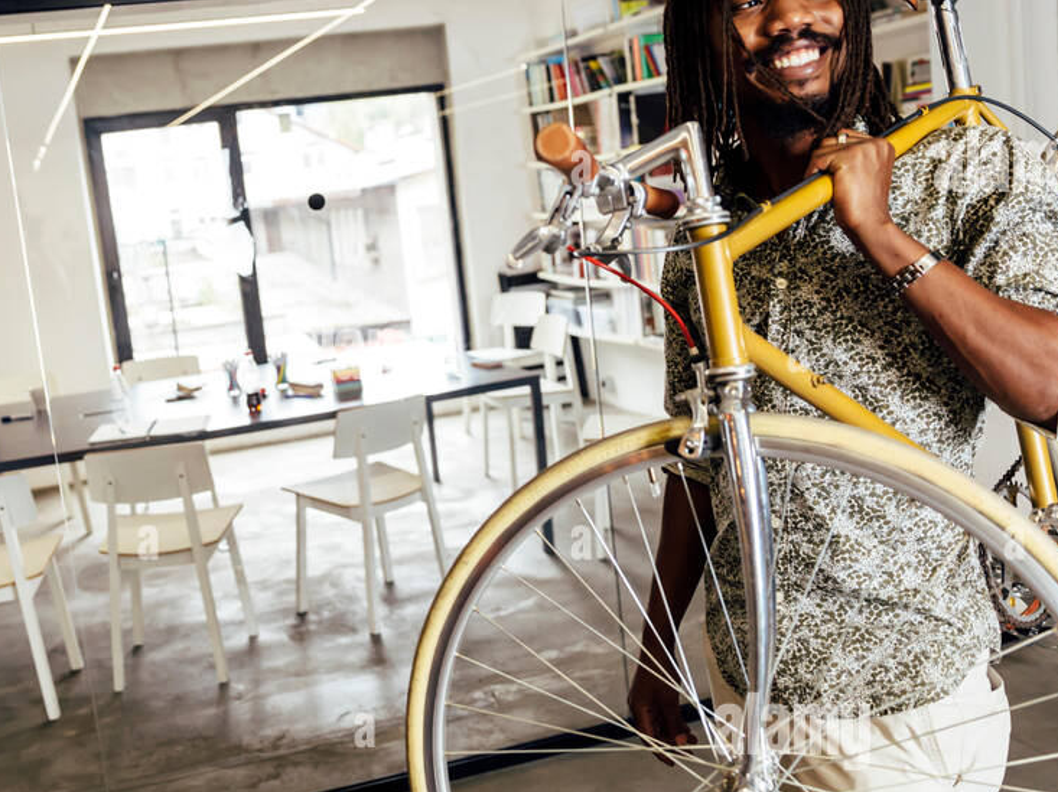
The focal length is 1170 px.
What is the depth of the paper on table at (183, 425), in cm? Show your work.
Opposite edges: (149, 430), (207, 425)
Real size ~ 14.3 cm
Apparent size = sqrt((207 - 149)**2 + (430 - 425)**2) = 58 px
Depth = focal length * real size / apparent size = 1170 * 14.3 / 58 = 288.5 cm
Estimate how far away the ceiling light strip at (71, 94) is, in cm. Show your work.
Opposite edges: (109, 4), (33, 171)
Real size ~ 40.7 cm
Apparent size = sqrt((109 - 33)**2 + (171 - 4)**2) = 183 px
Depth = focal length * real size / apparent size = 1170 * 40.7 / 183 = 260.2 cm
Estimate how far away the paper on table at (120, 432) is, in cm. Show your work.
Opposite edges: (88, 438), (151, 426)
Real size ~ 15.7 cm
Apparent size = sqrt((151 - 88)**2 + (438 - 426)**2) = 64 px
Depth = focal length * real size / apparent size = 1170 * 15.7 / 64 = 287.0 cm
